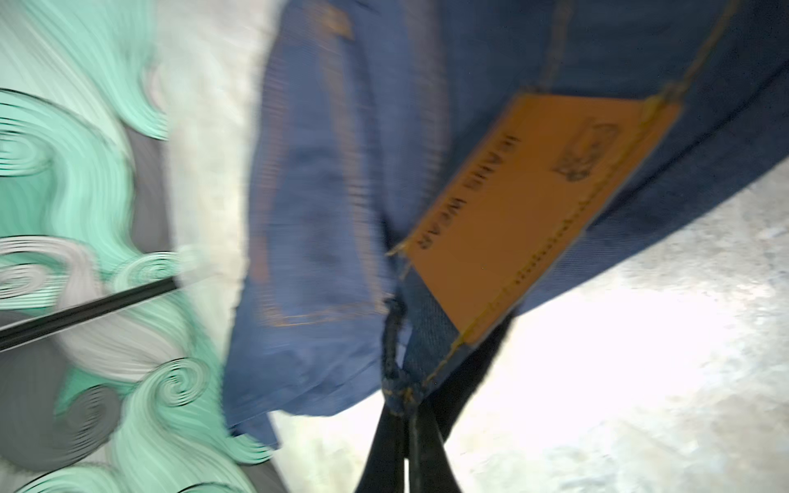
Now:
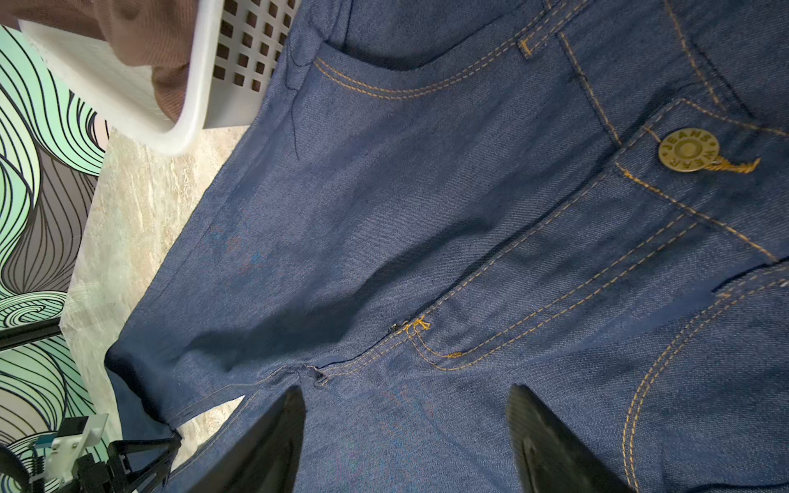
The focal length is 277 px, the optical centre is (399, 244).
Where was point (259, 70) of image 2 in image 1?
out of view
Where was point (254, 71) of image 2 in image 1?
out of view
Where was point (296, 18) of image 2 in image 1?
out of view
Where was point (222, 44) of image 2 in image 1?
out of view
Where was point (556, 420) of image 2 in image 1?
on the gripper
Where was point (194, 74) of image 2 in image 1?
out of view
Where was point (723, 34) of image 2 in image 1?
out of view
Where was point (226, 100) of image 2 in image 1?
out of view
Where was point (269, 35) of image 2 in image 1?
out of view
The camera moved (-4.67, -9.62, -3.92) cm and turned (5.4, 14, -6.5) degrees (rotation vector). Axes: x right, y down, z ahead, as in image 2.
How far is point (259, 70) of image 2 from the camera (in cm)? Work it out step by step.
In image 1: out of view, so can't triangulate
Depth: about 18.6 cm
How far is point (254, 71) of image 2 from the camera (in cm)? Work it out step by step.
In image 1: out of view, so can't triangulate
Depth: about 17.9 cm
